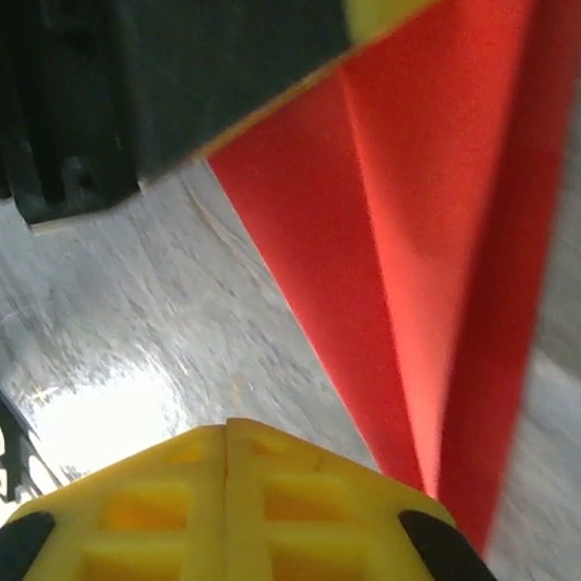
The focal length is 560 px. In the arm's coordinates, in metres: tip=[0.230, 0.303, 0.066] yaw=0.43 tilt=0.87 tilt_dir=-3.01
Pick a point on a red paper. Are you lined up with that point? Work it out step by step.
Red paper: at (433, 210)
Going straight down, the gripper lands at: (395, 359)
Gap right in the image ≈ 0.009 m
Gap up in the image ≈ 0.036 m
Image right, in the arm's axes = (cos(yaw), sin(yaw)) = (cos(0.43), sin(0.43)) = (0.909, 0.417)
Image up, in the arm's axes = (-sin(yaw), cos(yaw)) = (-0.417, 0.909)
Move = gap right · image right + gap up · image up = 0.009 · (0.909, 0.417) + 0.036 · (-0.417, 0.909) = (-0.007, 0.036) m
Goal = tip + move = (0.230, 0.303) + (-0.007, 0.036) = (0.223, 0.339) m
Length of the move = √((-0.007)² + 0.036²) = 0.037 m
Lined up (within 0.02 m)? 0.037 ≥ 0.02, so no
